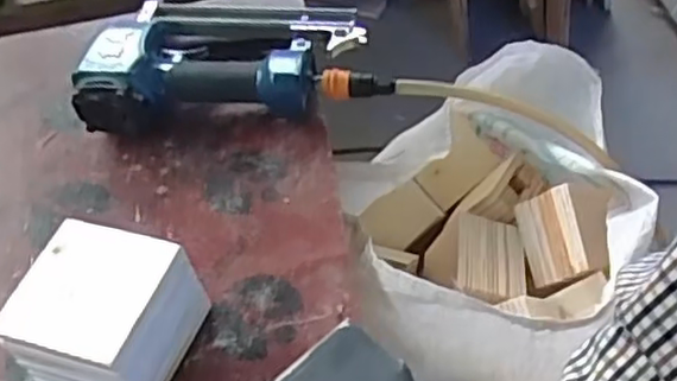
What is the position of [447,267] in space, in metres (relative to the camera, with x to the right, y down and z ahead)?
(0.114, 0.080, 0.779)

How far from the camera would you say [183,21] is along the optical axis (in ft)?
2.44

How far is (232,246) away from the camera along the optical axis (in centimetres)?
61.9

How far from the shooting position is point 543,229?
0.74 meters

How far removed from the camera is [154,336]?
0.52 meters

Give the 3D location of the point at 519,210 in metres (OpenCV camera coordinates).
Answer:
(0.189, 0.021, 0.771)

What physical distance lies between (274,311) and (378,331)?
0.09 metres

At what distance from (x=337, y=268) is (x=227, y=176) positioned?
0.14 meters

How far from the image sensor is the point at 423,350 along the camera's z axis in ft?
2.02

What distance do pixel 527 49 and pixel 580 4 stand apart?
3.204 feet

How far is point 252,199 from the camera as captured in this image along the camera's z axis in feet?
2.11

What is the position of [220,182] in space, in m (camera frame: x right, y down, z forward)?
(-0.095, -0.007, 0.661)

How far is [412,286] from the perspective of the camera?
22.56 inches

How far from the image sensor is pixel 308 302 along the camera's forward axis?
22.73 inches

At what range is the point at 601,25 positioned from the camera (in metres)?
1.65

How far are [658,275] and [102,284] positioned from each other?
357 millimetres
